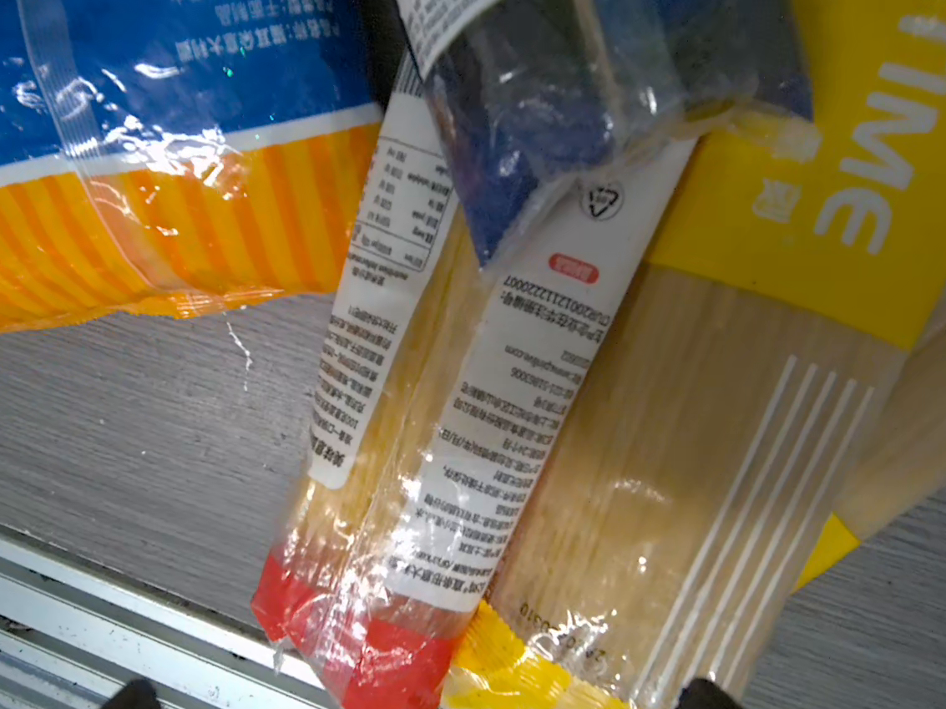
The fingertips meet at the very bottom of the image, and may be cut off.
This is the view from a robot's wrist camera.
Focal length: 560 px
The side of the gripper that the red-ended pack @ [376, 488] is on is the left.
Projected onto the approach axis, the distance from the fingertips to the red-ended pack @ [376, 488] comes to 0.067 m.
